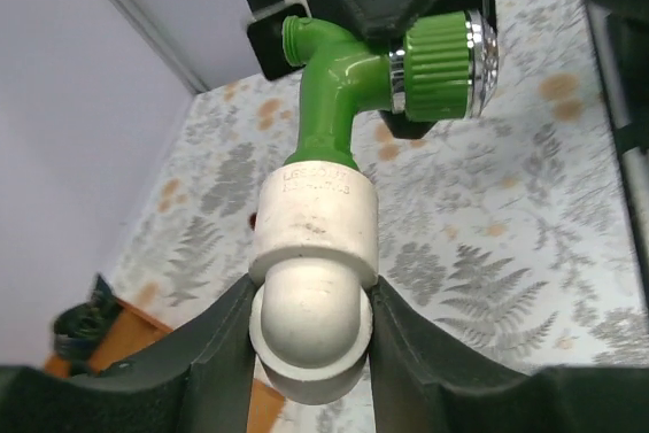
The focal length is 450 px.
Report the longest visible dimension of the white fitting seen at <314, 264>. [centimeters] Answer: 6.6
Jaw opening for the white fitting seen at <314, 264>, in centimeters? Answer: 3.4
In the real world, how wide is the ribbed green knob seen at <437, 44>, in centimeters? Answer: 2.2
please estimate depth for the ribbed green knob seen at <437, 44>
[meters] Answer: 0.151
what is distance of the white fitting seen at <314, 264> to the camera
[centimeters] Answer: 11.6
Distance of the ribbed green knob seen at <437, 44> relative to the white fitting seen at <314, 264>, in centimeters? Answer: 9.0
